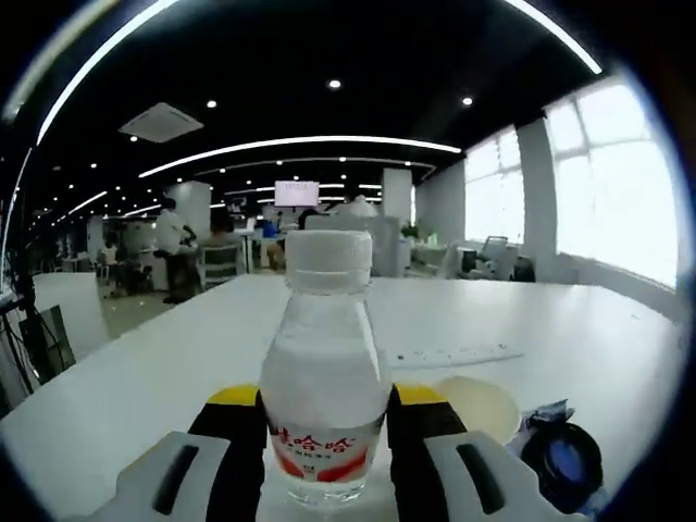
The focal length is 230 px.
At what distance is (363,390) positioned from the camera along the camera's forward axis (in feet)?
0.23

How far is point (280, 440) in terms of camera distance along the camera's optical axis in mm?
78

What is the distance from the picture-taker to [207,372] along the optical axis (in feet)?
0.85

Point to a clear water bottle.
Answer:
(324, 382)

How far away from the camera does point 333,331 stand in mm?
73

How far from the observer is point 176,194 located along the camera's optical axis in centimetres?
438.9

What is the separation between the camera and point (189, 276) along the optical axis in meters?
3.14

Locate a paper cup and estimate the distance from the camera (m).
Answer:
(477, 405), 0.112 m

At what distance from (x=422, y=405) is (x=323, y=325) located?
5.0 centimetres

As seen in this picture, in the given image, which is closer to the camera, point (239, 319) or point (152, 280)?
point (239, 319)

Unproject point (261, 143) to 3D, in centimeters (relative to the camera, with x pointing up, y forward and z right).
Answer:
(245.8, 364.8, -140.9)

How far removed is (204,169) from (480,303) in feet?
19.30

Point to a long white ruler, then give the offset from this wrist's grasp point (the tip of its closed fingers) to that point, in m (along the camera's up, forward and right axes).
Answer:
(456,357), offset (-0.072, 0.170, 0.180)

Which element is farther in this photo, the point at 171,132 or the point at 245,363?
the point at 171,132

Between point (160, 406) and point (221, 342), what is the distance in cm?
17.8

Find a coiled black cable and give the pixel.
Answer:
(561, 465)

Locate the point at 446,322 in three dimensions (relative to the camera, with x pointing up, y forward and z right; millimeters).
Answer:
(-96, 419, 219)

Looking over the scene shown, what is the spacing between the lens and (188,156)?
356.3cm

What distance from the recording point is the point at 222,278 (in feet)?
8.12

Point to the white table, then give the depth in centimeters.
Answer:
(162, 358), 27.0 centimeters

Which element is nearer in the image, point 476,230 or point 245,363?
point 245,363

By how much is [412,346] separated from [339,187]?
5711 mm
